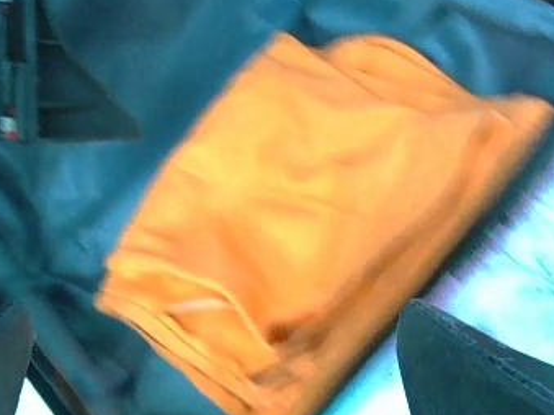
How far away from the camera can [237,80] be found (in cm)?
51.7

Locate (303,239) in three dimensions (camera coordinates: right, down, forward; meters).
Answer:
(0.017, 0.022, 0.443)

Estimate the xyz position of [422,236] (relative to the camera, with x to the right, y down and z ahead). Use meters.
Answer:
(0.084, 0.017, 0.384)

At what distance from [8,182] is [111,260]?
0.563 ft

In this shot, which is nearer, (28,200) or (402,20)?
(402,20)

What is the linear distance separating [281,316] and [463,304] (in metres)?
0.132

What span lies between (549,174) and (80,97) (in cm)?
33.3

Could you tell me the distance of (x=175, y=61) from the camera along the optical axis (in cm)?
60.4

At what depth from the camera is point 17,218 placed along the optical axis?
0.574m

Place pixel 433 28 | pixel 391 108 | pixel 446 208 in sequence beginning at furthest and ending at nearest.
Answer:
pixel 433 28
pixel 391 108
pixel 446 208

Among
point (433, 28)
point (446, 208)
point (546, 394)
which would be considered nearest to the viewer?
point (546, 394)

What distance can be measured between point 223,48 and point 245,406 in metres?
0.322

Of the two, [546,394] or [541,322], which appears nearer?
[546,394]

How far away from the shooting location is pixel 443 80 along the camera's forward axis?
481 mm

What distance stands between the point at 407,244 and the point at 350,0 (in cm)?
23.6

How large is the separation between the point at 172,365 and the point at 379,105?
0.244 metres

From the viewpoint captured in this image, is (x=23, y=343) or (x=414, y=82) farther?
(x=414, y=82)

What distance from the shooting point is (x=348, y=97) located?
476 millimetres

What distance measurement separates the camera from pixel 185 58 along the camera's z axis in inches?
23.73

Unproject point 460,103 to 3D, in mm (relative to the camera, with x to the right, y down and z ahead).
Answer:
(123, -70, 450)

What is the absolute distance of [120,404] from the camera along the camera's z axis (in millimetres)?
451

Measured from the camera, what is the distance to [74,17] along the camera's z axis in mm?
560

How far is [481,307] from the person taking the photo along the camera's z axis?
0.457m
